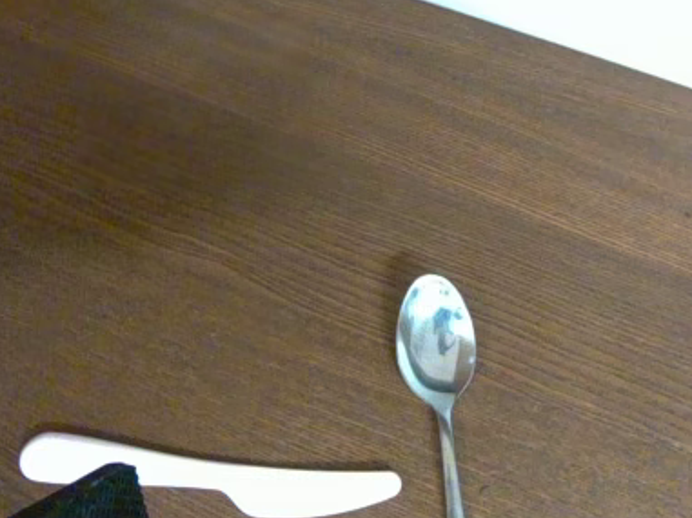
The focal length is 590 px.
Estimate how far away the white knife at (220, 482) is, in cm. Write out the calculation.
Physical size ≈ 17.2 cm
Opposite edges: (20, 459), (382, 501)
Apparent size = √((382 − 20)² + (501 − 459)²) = 364 px
Distance = focal length × physical size ÷ apparent size = 590 × 17.2 ÷ 364 = 27.9 cm
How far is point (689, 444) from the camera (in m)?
0.299
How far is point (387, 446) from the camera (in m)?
0.290
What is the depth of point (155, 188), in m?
0.349
